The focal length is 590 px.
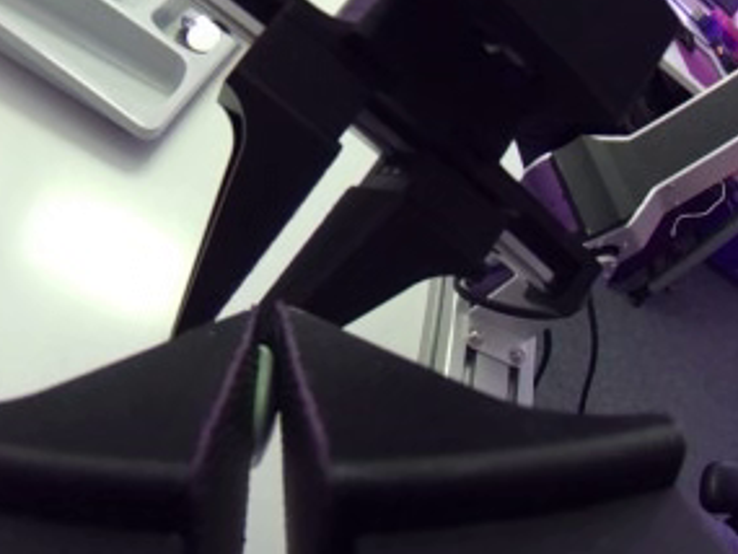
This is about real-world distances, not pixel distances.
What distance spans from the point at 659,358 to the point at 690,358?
0.725ft

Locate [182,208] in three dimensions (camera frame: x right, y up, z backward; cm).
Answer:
(-12.8, 4.6, -38.8)

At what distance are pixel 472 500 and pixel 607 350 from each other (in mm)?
1828

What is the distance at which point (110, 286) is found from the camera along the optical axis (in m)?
0.335

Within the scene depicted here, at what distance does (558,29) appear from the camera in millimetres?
90

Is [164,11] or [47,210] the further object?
[164,11]

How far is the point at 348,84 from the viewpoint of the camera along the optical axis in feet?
0.421

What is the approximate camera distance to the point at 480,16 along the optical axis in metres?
0.097

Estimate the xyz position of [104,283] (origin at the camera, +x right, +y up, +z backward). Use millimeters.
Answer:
(-160, -8, -334)

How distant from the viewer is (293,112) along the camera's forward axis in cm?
12.5

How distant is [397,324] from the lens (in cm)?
43.5

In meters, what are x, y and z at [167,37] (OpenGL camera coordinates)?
(-0.169, 0.202, -0.446)

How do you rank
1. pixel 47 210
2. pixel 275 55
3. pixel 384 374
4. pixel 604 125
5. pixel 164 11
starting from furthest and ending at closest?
1. pixel 164 11
2. pixel 47 210
3. pixel 275 55
4. pixel 604 125
5. pixel 384 374

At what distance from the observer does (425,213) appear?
13.7cm

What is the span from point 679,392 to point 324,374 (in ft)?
6.857

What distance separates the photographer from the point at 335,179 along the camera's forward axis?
1.549ft

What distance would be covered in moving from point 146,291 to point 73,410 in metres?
0.316

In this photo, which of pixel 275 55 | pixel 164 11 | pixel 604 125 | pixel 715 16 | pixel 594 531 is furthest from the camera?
pixel 715 16

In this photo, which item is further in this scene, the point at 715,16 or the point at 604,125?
the point at 715,16

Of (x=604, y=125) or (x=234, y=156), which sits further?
(x=234, y=156)

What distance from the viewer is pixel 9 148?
33.4cm

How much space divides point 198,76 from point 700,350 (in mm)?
2185

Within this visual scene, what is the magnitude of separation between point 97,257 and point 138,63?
6.97 inches
